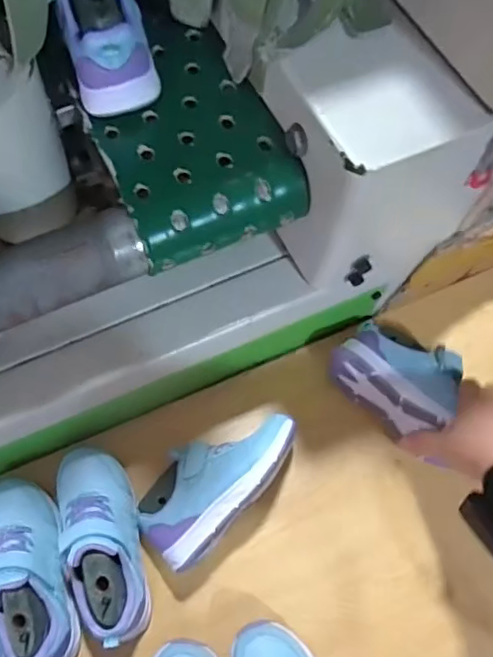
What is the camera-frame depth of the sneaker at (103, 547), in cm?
53.3
